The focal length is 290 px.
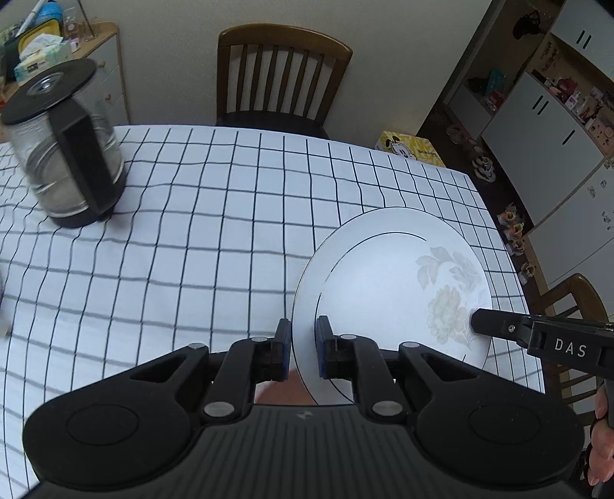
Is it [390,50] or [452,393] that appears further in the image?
[390,50]

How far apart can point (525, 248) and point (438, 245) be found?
212.8 centimetres

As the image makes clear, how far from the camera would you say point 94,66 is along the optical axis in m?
0.193

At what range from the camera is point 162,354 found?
0.253m

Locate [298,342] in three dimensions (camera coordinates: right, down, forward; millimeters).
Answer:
(-3, 49, 157)

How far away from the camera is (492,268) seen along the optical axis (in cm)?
42.7

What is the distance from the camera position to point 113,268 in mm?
280

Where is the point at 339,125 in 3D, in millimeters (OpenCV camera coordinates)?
(155, -568, 1161)

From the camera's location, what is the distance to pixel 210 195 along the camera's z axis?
1.181ft

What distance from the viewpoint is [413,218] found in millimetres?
188

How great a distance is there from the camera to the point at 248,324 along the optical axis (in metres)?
0.292

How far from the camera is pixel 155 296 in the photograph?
280mm

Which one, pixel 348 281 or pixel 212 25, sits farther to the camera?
pixel 212 25

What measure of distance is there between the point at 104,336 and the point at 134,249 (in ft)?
0.356

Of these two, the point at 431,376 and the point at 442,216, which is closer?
the point at 431,376

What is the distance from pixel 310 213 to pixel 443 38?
1.005 m

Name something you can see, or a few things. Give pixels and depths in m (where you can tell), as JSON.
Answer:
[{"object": "glass kettle", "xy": [65, 154]}, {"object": "large white plate", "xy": [384, 284], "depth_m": 0.180}, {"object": "wooden chair", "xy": [286, 76], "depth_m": 0.920}]

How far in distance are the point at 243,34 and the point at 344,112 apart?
541 millimetres
